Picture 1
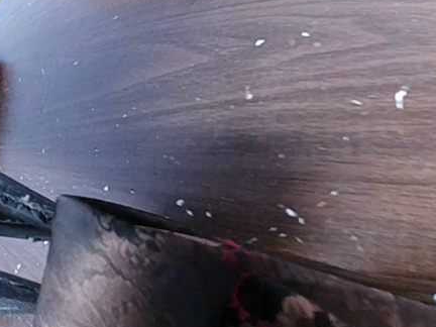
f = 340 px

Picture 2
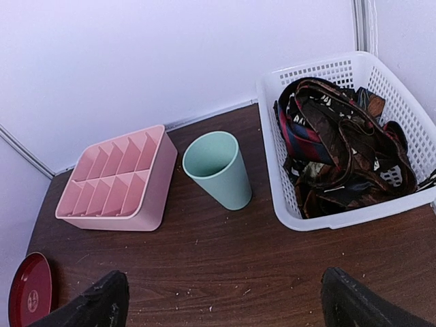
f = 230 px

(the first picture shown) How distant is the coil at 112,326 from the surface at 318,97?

Approximately 102 mm

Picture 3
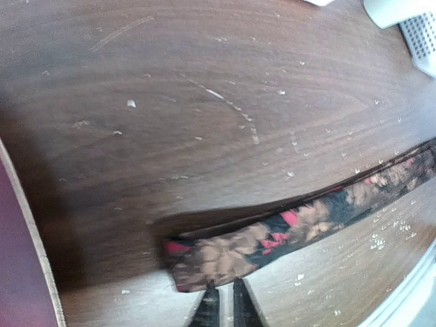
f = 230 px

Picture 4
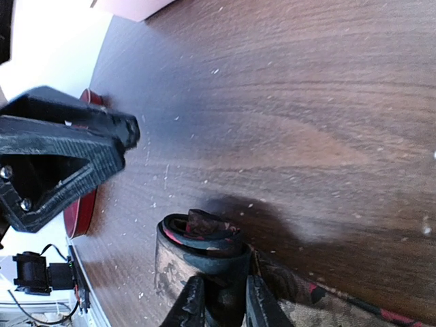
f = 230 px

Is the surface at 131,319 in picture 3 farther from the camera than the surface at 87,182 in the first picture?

No

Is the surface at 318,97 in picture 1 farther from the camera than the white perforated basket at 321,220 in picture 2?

No

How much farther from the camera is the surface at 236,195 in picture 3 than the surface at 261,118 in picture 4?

50 mm

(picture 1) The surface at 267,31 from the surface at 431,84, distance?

Approximately 74 mm

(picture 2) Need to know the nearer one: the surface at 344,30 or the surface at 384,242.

The surface at 384,242

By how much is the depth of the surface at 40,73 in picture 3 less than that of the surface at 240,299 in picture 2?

193 mm

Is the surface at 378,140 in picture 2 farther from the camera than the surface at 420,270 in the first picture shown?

Yes

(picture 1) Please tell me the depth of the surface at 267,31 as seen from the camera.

Approximately 143 mm

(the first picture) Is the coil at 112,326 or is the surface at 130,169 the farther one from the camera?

The surface at 130,169

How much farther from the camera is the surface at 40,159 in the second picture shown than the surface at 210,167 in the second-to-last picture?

604 mm

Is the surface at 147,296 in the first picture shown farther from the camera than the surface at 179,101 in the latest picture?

No

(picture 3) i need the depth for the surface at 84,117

Approximately 128 mm

